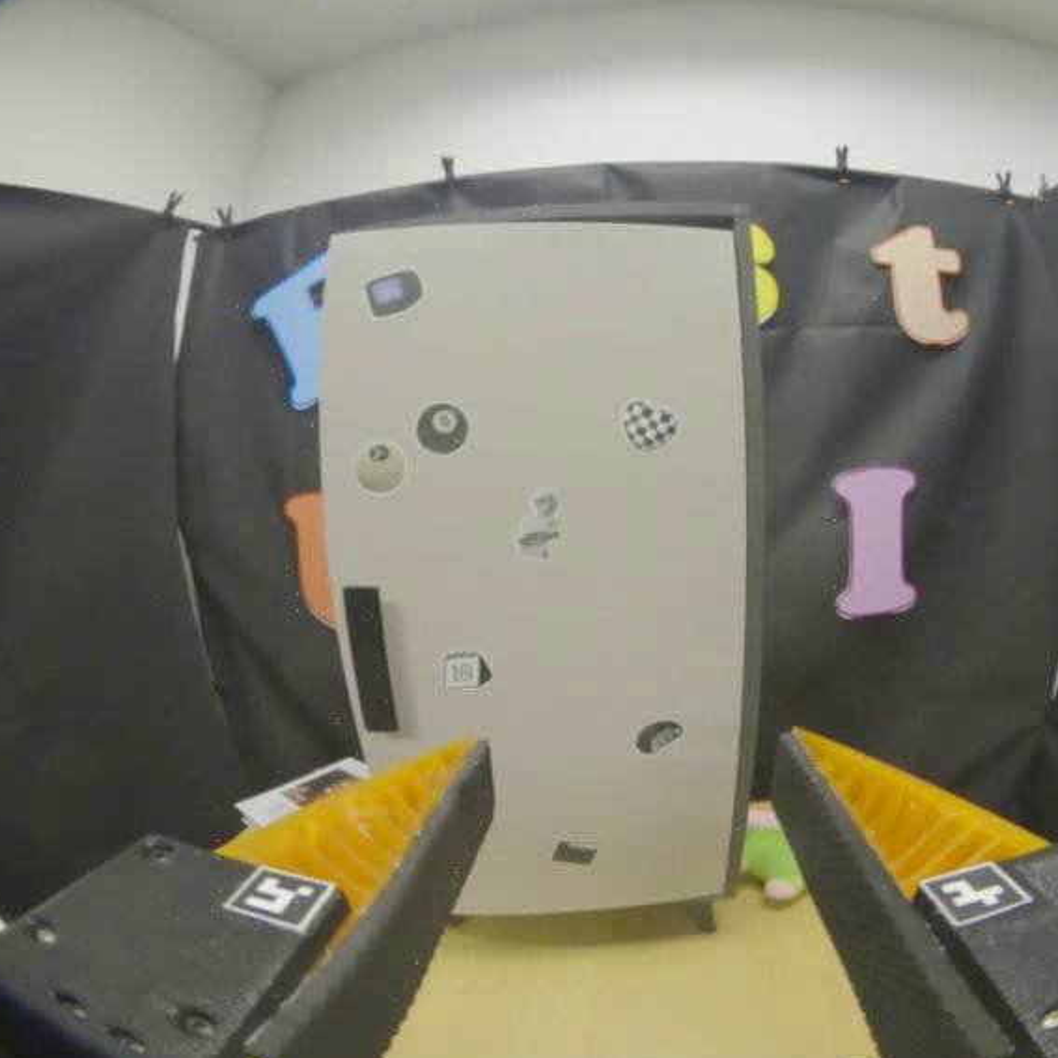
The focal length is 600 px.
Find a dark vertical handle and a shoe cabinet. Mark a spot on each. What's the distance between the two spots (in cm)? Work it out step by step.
Dark vertical handle: at (366, 657), depth ~ 42.6 cm
Shoe cabinet: at (543, 558), depth ~ 44.1 cm
Difference in the image plane ~ 16.7 cm
Depth difference = 44.1 - 42.6 = 1.5 cm
Straight-line distance = sqrt(difference in the image plane**2 + depth difference**2) = sqrt(16.7**2 + 1.5**2) = 16.8 cm
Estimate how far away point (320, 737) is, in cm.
100.7
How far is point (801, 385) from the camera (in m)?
1.002
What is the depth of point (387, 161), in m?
1.068
